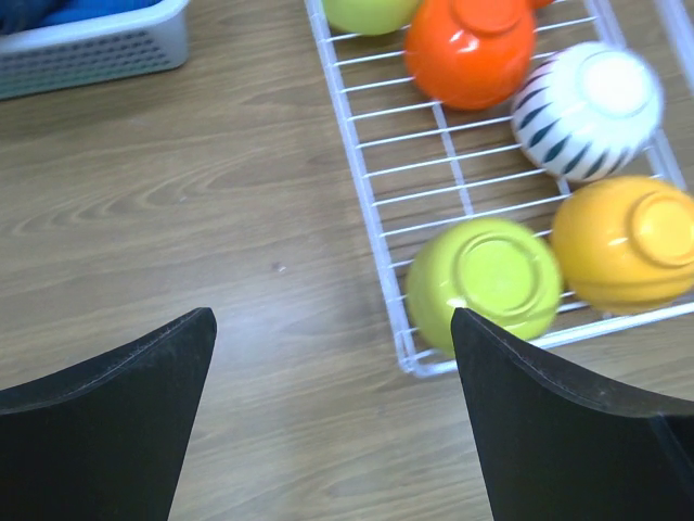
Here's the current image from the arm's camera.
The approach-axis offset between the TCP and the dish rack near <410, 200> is 21.8 centimeters.
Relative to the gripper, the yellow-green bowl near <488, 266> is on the right.
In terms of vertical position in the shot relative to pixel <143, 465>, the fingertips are further up.
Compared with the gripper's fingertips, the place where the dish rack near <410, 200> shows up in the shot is higher.
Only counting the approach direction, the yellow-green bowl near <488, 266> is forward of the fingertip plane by 10.1 centimeters.
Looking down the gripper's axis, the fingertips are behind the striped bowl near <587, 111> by 20.5 centimeters.
